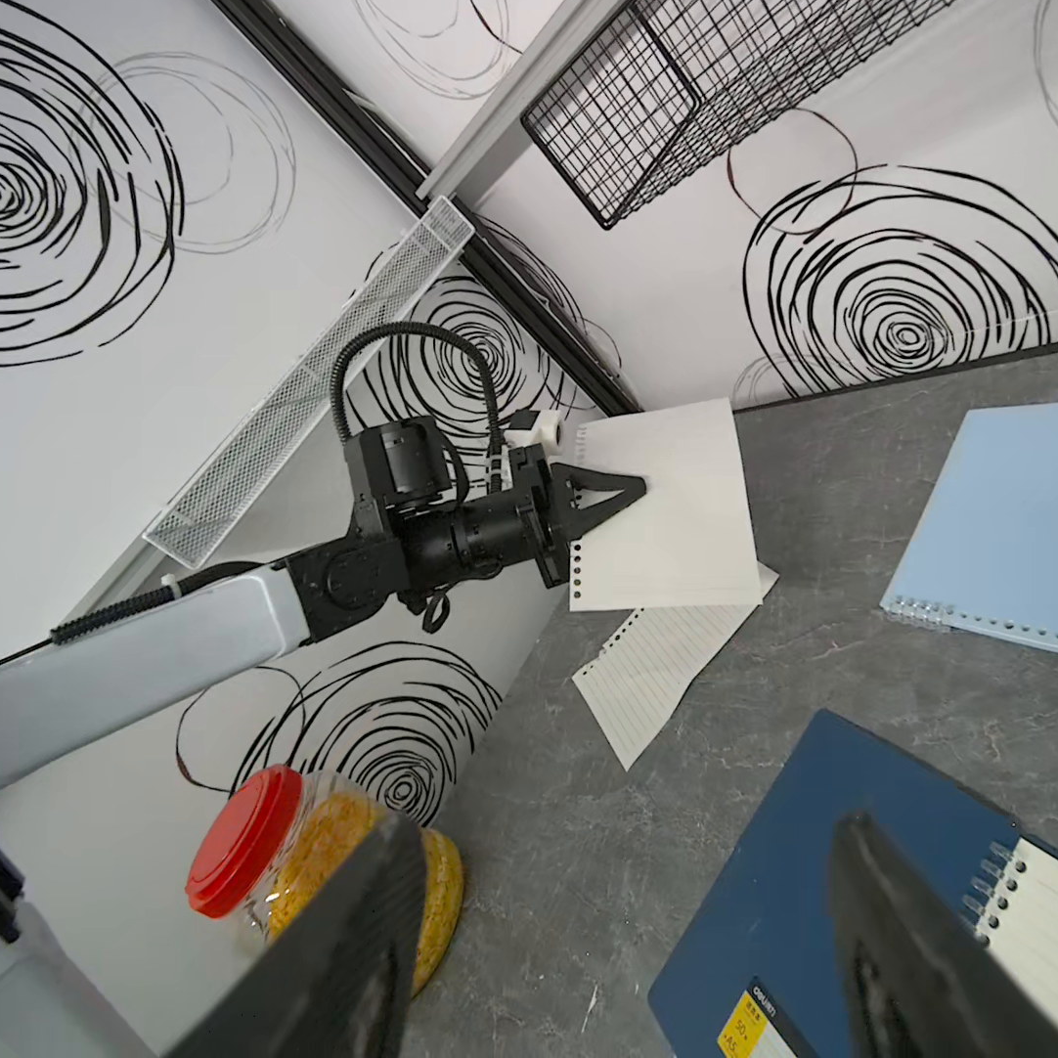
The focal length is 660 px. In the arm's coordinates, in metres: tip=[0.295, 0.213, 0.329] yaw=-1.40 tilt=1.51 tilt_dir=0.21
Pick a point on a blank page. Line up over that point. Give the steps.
Blank page: pixel (673, 515)
Spot straight below the gripper: below the picture
Gap right in the picture ≈ -0.099 m
Gap up in the picture ≈ 0.371 m
Picture right, in the arm's axes = (cos(yaw), sin(yaw)) = (cos(-1.40), sin(-1.40)) = (0.170, -0.985)
Picture up, in the arm's axes = (-sin(yaw), cos(yaw)) = (0.985, 0.170)
Move = gap right · picture right + gap up · picture up = -0.099 · (0.170, -0.985) + 0.371 · (0.985, 0.170) = (0.349, 0.161) m
Target = tip + move = (0.295, 0.213) + (0.349, 0.161) = (0.644, 0.374) m
Distance to move = √(0.349² + 0.161²) = 0.384 m
Lined up already (within 0.02 m)? 0.384 ≥ 0.02, so no
